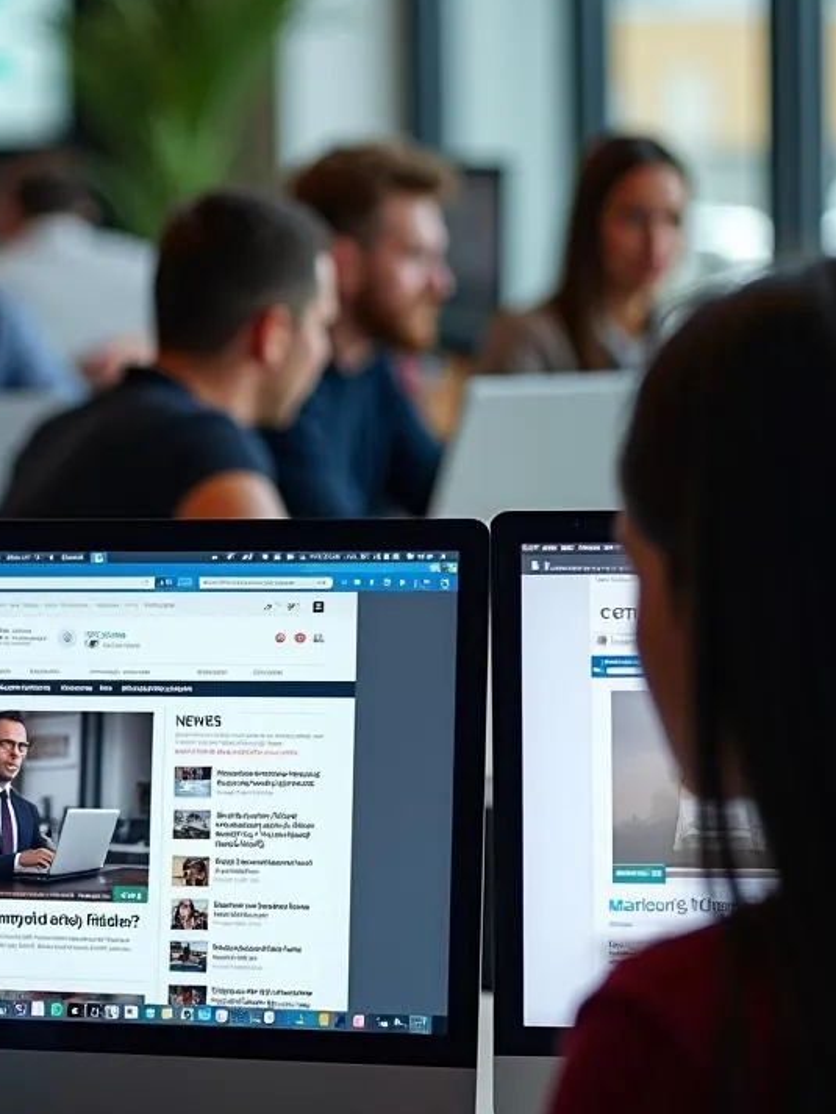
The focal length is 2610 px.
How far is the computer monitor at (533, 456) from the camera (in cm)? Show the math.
Endpoints: (430, 514), (636, 375)
Actual span ≈ 28.5 cm
Span in pixels = sqrt((636 - 430)^2 + (514 - 375)^2) = 249 px
Depth = focal length * actual span / span in pixels = 2610 * 28.5 / 249 = 298.7 cm
